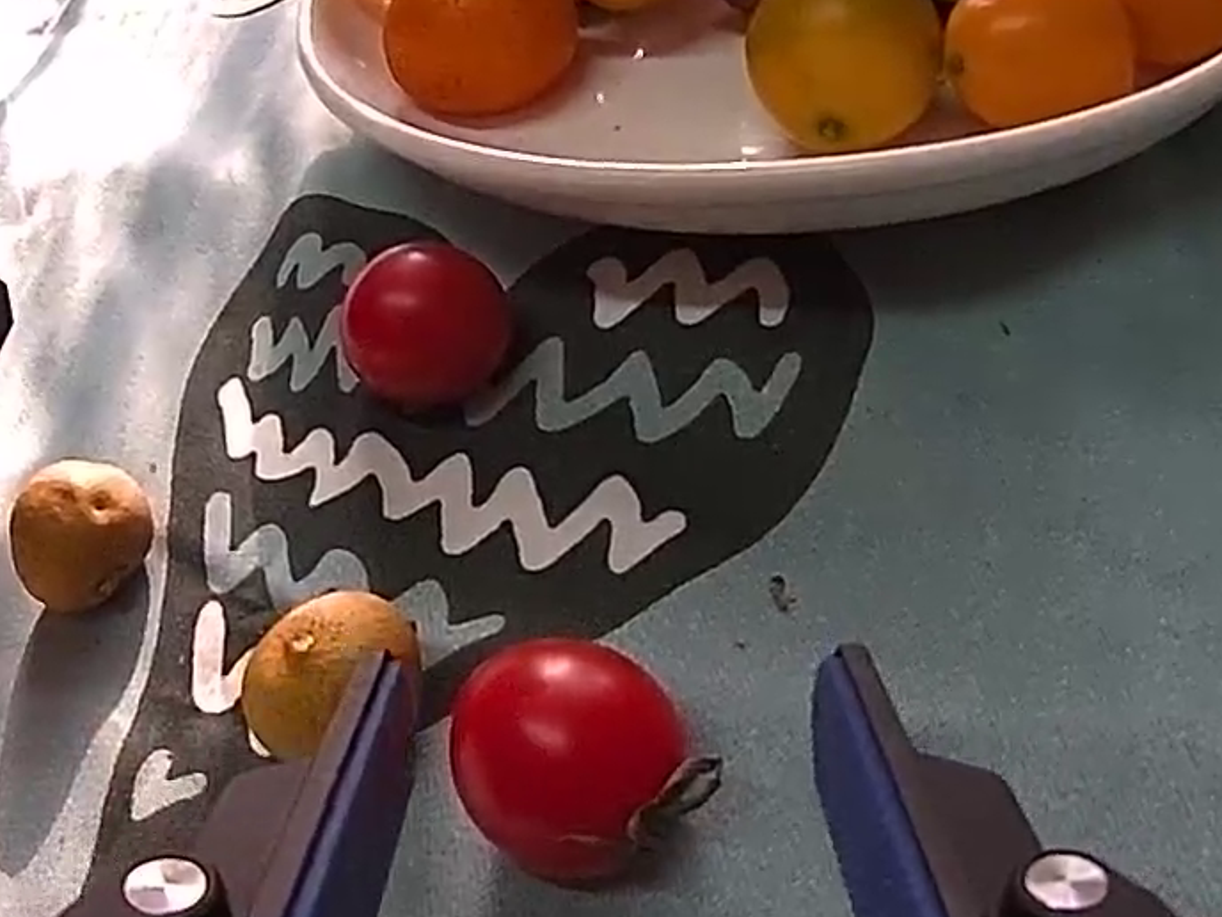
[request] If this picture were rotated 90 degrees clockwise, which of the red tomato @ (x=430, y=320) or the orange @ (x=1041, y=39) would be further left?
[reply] the red tomato
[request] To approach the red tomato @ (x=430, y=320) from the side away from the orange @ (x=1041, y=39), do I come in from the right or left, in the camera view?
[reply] left
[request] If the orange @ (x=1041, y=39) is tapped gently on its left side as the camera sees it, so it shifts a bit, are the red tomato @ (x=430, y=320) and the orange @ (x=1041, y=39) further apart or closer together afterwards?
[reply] further apart
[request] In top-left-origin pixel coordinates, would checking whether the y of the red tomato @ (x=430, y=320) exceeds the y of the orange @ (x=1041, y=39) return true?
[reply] yes
